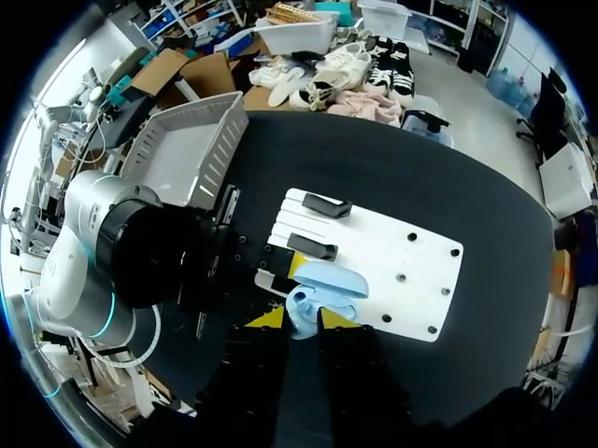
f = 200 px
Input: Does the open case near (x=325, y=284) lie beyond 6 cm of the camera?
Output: Yep
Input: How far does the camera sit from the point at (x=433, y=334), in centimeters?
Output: Close to 22.2 cm.
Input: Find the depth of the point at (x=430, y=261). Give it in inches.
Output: It's about 9.7 in away.
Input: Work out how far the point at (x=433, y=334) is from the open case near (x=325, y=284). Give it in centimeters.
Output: 24.6 cm
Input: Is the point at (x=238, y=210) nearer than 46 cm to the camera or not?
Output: Yep
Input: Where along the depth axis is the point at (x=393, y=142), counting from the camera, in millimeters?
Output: Approximately 300 mm.
